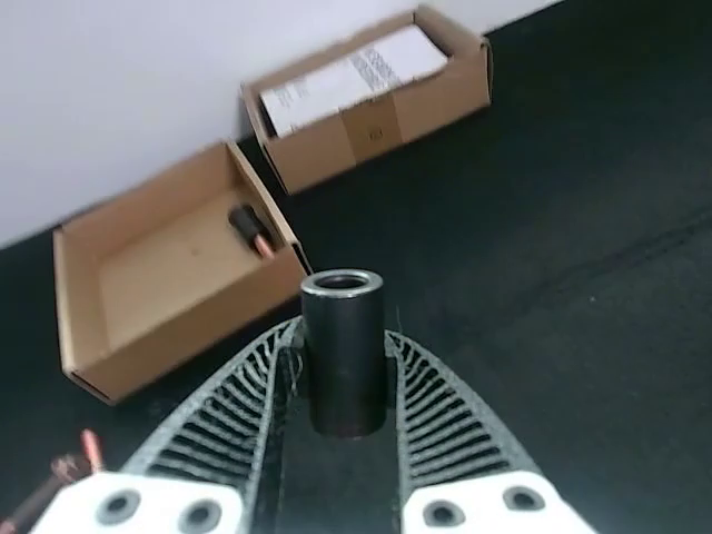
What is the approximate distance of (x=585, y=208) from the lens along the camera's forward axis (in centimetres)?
32.0

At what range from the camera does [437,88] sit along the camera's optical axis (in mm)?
395

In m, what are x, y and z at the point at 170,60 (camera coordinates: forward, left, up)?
(0.432, 0.154, 0.169)

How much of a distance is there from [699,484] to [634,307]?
0.295ft

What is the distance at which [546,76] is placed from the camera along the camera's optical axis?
0.43 meters

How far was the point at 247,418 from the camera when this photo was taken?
97mm

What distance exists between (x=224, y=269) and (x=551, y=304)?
0.738 feet

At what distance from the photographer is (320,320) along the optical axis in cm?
11.8

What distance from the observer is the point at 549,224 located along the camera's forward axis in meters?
0.32

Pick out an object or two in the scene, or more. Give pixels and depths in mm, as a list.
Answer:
- upright dark metal sleeve (342, 367): 119 mm

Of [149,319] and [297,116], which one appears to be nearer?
[149,319]

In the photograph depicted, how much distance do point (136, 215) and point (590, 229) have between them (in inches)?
13.44

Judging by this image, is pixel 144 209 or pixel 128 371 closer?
pixel 128 371

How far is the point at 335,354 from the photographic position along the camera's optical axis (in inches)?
4.67

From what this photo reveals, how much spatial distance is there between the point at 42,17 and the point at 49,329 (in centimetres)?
24.2

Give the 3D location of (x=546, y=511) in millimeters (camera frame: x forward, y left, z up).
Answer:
(74, -29, -37)

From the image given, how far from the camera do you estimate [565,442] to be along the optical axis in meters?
0.23

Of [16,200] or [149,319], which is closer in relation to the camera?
[149,319]
